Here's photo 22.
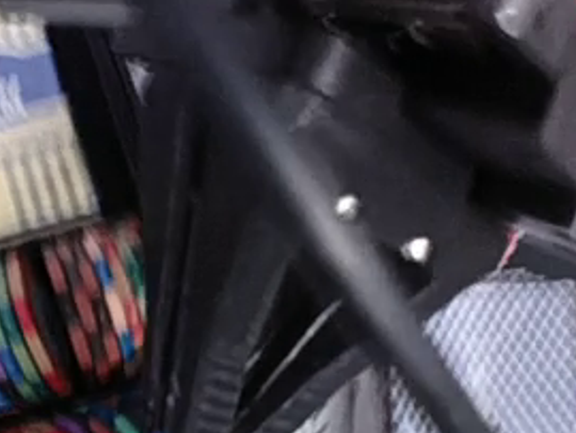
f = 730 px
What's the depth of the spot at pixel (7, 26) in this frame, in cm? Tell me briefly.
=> 20.8 cm from the camera.
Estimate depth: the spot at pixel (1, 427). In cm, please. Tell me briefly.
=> It's about 16.8 cm away.
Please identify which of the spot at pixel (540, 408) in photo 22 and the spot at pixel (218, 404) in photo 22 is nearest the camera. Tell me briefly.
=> The spot at pixel (218, 404) in photo 22 is closer.
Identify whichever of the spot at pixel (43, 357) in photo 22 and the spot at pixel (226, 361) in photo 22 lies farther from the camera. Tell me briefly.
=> The spot at pixel (43, 357) in photo 22 is further.
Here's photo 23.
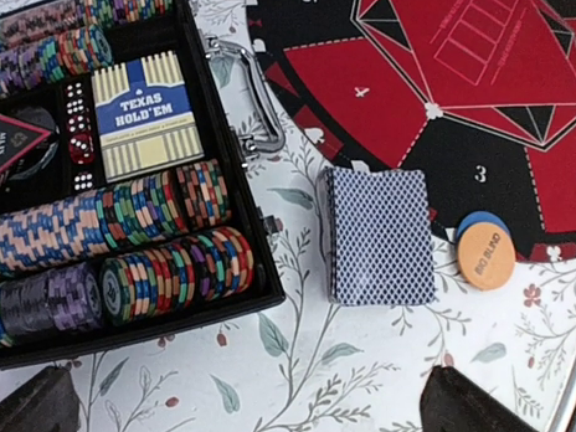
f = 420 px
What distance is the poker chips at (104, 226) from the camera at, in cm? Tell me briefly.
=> I'd say 22.2 cm.
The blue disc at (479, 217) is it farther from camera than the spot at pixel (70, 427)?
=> Yes.
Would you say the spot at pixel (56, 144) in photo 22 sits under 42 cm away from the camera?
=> Yes.
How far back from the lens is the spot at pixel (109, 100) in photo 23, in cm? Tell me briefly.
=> About 26.6 cm.
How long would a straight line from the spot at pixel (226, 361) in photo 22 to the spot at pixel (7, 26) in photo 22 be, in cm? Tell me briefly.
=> It comes to 14.3 cm.
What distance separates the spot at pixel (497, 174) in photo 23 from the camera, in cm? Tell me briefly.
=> Roughly 30.9 cm.
